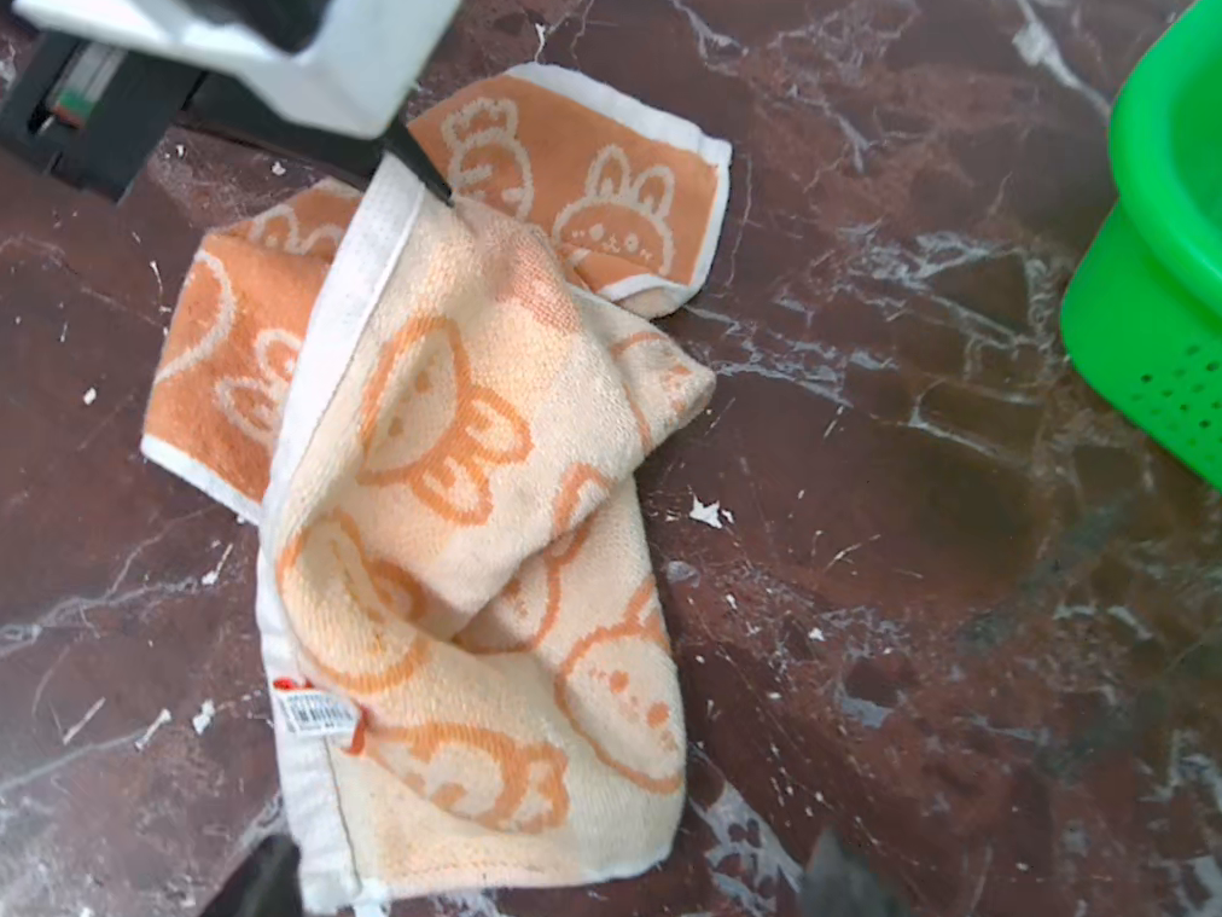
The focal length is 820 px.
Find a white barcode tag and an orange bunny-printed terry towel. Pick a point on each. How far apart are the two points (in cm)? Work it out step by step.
White barcode tag: pixel (319, 714), depth ≈ 21.9 cm
Orange bunny-printed terry towel: pixel (415, 392), depth ≈ 22.6 cm
Gap in the image plane ≈ 8.4 cm
Depth gap = 22.6 − 21.9 = 0.7 cm
Total distance = √(gap in the image plane² + depth gap²) = √(8.4² + 0.7²) = 8.4 cm
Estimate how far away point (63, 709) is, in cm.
25.1
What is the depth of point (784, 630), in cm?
27.4
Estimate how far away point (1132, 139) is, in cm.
24.6
